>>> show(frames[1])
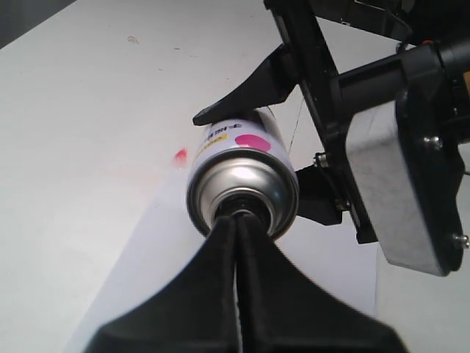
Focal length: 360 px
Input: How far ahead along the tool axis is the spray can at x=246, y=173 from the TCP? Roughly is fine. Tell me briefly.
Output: Around 4 centimeters to go.
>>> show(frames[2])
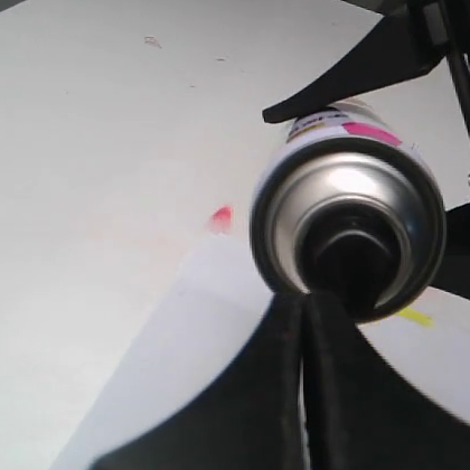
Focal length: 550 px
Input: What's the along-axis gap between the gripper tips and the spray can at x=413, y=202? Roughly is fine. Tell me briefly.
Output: 5 centimeters along the approach axis.
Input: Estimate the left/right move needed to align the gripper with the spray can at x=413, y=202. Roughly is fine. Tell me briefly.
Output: It comes to 3 centimeters right.
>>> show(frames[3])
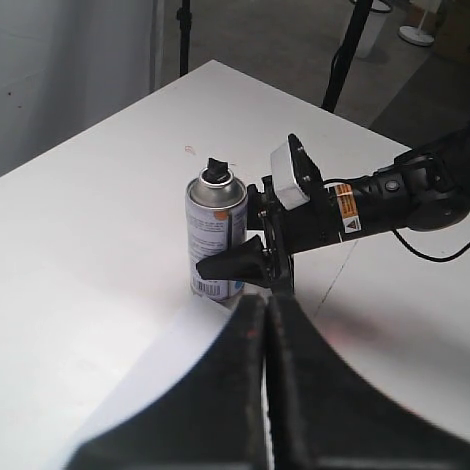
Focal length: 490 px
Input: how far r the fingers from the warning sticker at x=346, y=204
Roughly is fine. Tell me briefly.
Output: 31 centimeters, roughly.
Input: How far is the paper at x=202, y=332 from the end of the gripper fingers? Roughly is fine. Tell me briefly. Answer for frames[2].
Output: 21 centimeters in a straight line.
